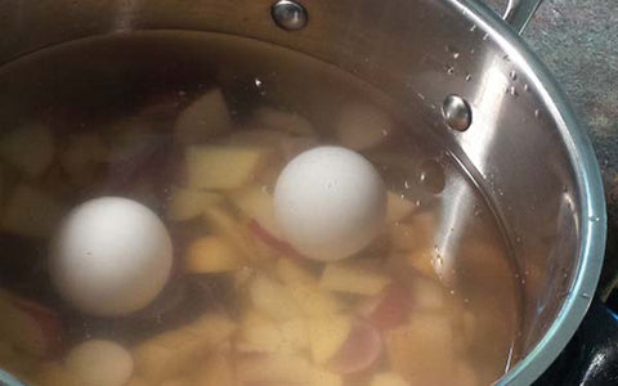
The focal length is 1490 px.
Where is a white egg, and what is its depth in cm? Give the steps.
Pixel: (111, 256)
Edge pixels: (58, 290), (162, 224)
Span in the image = √((162 − 58)² + (290 − 224)²) = 123 px
Physical span ≈ 4.2 cm
Depth = focal length × physical span ÷ span in the image = 1490 × 4.2 ÷ 123 = 50.9 cm
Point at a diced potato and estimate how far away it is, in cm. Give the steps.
Pixel: (223, 166)
Edge pixels: (187, 170), (265, 161)
Span in the image = √((265 − 187)² + (170 − 161)²) = 79 px
Physical span ≈ 3.0 cm
Depth = focal length × physical span ÷ span in the image = 1490 × 3.0 ÷ 79 = 56.6 cm
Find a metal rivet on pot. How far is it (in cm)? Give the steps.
Pixel: (457, 112)
Edge pixels: (448, 95), (465, 130)
Span in the image = √((465 − 448)² + (130 − 95)²) = 39 px
Physical span ≈ 1.5 cm
Depth = focal length × physical span ÷ span in the image = 1490 × 1.5 ÷ 39 = 57.3 cm
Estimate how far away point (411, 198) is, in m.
0.564
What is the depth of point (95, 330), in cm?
51.4
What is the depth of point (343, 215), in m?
0.530
